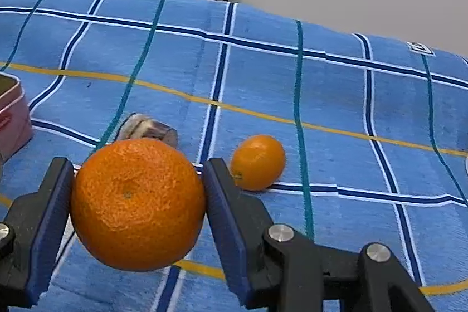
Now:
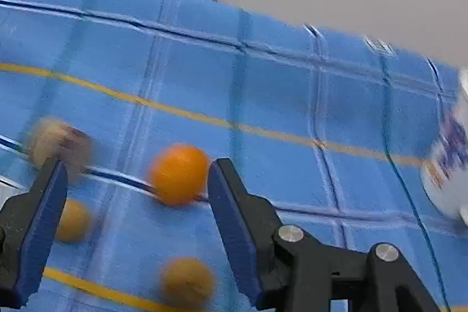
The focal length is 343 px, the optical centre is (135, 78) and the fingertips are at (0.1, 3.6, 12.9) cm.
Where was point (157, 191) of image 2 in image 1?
[239, 177]
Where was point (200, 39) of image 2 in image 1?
[260, 45]
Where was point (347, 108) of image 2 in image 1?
[396, 107]
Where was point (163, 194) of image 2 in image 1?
[244, 180]
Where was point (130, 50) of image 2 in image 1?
[196, 57]
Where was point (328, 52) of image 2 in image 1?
[375, 55]
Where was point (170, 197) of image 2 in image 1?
[250, 182]
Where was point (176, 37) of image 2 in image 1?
[239, 44]
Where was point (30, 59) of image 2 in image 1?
[103, 66]
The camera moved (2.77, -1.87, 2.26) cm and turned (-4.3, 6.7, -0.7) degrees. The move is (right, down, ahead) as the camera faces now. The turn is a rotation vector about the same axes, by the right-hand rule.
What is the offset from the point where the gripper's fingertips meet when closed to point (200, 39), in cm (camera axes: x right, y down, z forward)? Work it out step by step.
Match in image 1: (260, 45)
Lens distortion: too large to triangulate
Depth ≈ 31.0 cm
Right of the camera = (x − centre x) × depth ÷ focal length = (200 − 135) × 31.0 ÷ 343 = 5.9 cm
Down from the camera = (y − centre y) × depth ÷ focal length = (39 − 78) × 31.0 ÷ 343 = -3.5 cm
Offset = (right, down, depth) − fingertips = (5.9, -3.5, 31.0) − (0.1, 3.6, 12.9) = (5.8, -7.1, 18.1) cm
Between the fingers? no
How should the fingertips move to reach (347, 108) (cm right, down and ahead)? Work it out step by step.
Match in image 1: (396, 107)
Lens distortion: too large to triangulate
Depth ≈ 26.8 cm
Right of the camera ≈ 19.3 cm
Down from the camera ≈ 2.7 cm
Offset = (right, down, depth) − fingertips = (19.3, 2.7, 26.8) − (0.1, 3.6, 12.9) = (19.2, -0.9, 13.9) cm
Between the fingers? no
